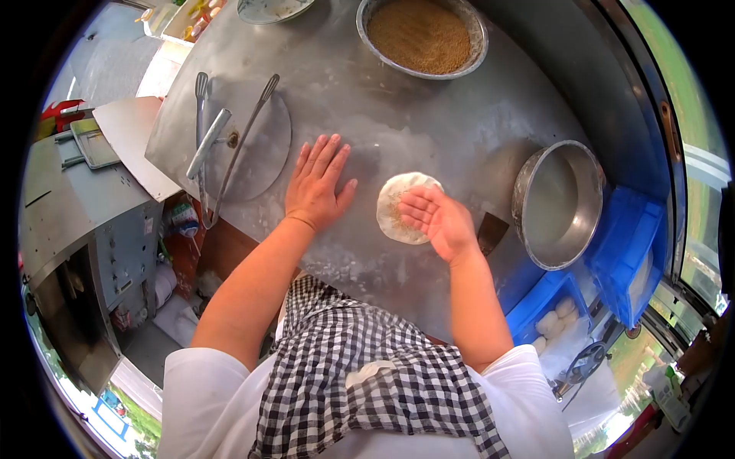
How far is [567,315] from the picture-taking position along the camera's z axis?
23.78 inches

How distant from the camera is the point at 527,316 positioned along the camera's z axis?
50.0cm

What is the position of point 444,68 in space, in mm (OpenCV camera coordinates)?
(120, -310, 320)

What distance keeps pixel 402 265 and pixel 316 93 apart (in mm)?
380

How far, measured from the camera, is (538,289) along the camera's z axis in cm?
52.8

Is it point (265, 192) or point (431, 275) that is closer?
point (265, 192)

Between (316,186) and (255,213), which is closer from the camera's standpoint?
(316,186)

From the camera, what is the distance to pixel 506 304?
1.811 ft

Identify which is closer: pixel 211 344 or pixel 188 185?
pixel 211 344

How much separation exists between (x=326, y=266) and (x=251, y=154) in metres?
0.27

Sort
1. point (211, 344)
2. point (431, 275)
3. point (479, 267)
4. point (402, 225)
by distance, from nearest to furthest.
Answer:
1. point (211, 344)
2. point (479, 267)
3. point (402, 225)
4. point (431, 275)

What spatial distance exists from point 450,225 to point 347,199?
0.18m

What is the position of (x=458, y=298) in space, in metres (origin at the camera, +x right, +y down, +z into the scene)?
(0.134, 0.092, 0.365)

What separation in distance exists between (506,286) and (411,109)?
1.546 ft

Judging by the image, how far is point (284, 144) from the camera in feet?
1.22

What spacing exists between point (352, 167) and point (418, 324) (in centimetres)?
40.7

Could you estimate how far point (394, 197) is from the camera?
1.364ft

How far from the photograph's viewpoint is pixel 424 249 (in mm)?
476

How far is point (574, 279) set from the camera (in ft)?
1.53

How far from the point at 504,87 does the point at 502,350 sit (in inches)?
19.81

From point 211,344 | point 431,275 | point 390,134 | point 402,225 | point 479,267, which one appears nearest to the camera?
point 211,344

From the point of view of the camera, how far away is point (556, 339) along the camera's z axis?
634mm

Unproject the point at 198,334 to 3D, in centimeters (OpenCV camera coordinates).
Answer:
(-21.4, 11.0, 20.7)
